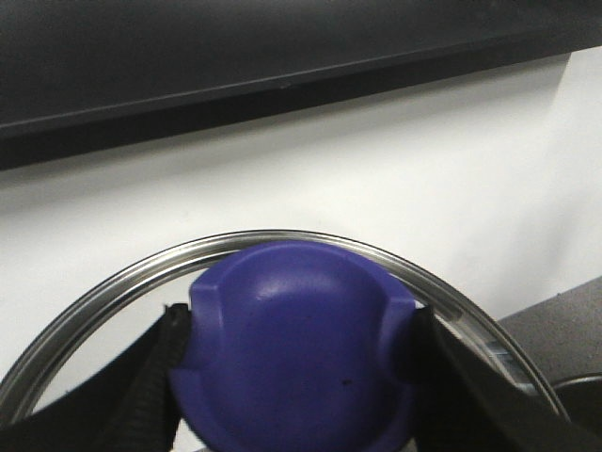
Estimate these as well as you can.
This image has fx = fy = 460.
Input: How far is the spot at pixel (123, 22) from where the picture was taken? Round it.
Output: Approximately 24 centimeters.
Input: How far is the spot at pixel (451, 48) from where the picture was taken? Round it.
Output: Approximately 30 centimeters.
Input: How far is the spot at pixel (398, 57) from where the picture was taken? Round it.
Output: Approximately 28 centimeters.
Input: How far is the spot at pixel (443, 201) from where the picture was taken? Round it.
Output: Approximately 43 centimeters.
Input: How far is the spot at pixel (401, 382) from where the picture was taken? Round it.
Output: Approximately 10 centimeters.
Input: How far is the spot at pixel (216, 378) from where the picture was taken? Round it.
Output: Approximately 10 centimeters.
